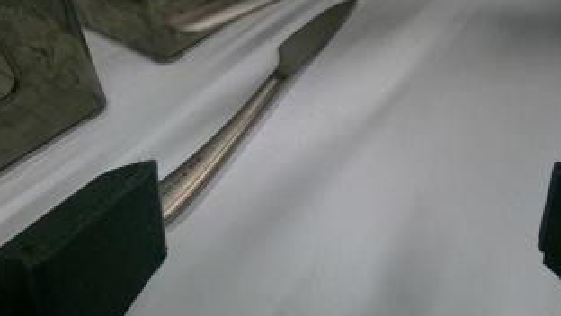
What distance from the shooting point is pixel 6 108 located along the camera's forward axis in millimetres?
169

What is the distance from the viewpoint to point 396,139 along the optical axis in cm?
20.2

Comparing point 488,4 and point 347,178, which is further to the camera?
point 488,4

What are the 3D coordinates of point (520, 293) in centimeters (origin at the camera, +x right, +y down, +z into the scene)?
(9.6, 5.4, 14.8)

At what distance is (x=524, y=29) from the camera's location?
11.17 inches

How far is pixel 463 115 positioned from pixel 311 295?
139mm

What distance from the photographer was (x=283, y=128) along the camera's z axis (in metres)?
0.205

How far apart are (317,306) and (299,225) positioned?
3.5cm

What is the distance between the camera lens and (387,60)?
0.249 m

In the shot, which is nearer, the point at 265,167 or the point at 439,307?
the point at 439,307

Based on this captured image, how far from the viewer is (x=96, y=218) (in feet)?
0.220

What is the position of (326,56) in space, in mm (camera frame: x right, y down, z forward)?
(30, -65, 248)

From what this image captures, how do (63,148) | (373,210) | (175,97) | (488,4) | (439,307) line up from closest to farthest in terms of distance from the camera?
(439,307), (373,210), (63,148), (175,97), (488,4)

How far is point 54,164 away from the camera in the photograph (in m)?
0.186

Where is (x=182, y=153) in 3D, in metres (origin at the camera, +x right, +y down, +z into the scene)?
(-0.046, -0.002, 0.192)

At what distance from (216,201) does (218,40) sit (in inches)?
4.97

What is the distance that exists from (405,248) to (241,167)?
3.24 inches

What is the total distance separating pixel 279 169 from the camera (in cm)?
18.7

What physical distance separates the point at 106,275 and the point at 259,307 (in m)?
0.084

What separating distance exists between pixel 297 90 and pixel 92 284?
0.174 m

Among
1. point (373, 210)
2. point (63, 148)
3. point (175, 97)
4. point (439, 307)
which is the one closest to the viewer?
point (439, 307)

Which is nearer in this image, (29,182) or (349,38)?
(29,182)

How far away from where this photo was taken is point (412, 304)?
14.5 centimetres
